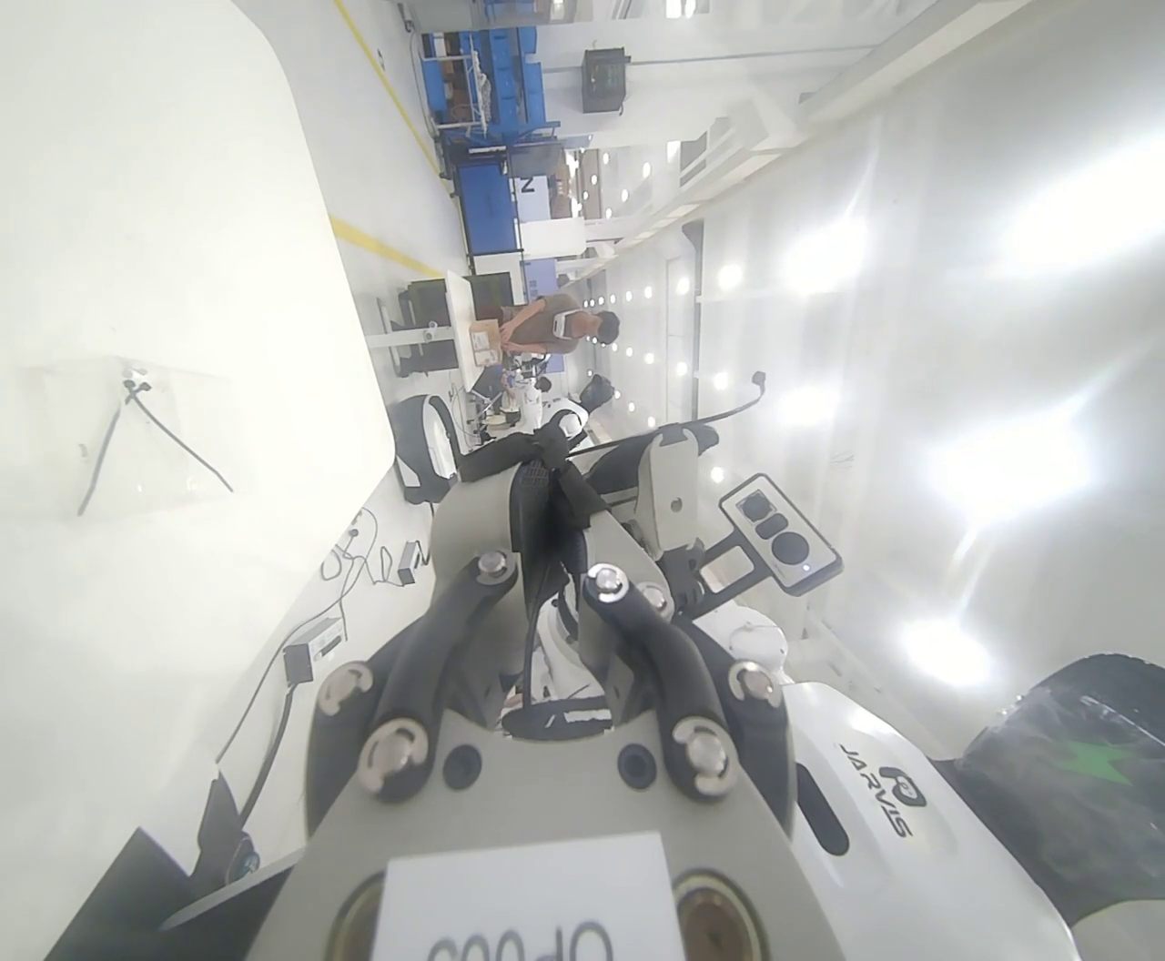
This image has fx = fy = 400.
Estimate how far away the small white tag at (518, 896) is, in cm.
4.8
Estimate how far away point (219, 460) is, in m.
0.354
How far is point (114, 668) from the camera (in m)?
0.250
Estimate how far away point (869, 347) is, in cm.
388.2
